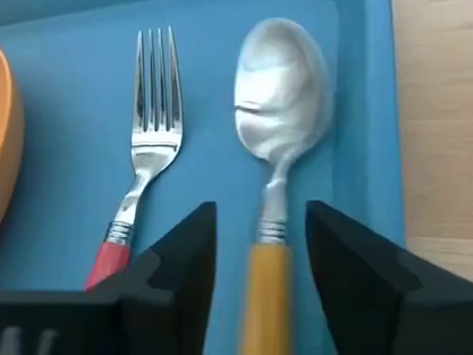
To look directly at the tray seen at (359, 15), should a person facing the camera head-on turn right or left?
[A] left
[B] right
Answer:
A
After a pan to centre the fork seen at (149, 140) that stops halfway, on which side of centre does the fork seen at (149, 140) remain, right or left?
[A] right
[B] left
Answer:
B
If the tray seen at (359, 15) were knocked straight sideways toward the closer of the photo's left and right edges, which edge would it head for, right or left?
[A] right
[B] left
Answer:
A
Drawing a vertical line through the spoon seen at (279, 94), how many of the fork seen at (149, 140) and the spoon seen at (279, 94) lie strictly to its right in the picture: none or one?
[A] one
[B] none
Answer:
B
